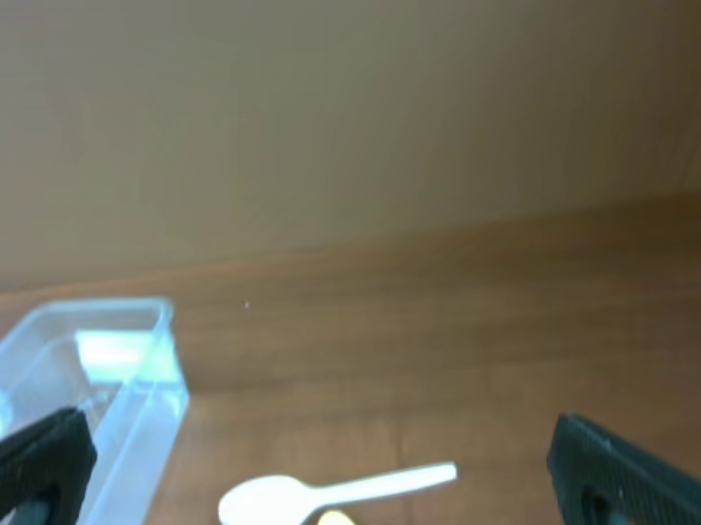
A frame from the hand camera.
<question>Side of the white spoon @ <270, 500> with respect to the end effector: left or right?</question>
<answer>left</answer>
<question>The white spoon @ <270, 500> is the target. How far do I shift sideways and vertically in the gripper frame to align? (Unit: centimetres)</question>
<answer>left by 3.5 / down by 21.4</answer>
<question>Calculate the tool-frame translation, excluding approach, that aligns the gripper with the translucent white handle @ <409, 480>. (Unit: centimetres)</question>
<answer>right by 6.3 / down by 21.2</answer>
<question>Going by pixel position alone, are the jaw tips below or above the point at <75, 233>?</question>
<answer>below</answer>
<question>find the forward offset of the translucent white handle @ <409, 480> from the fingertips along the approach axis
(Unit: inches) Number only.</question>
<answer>6.7</answer>
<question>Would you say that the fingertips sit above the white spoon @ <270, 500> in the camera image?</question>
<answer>yes</answer>
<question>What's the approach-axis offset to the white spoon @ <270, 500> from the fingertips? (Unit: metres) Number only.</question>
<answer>0.155</answer>
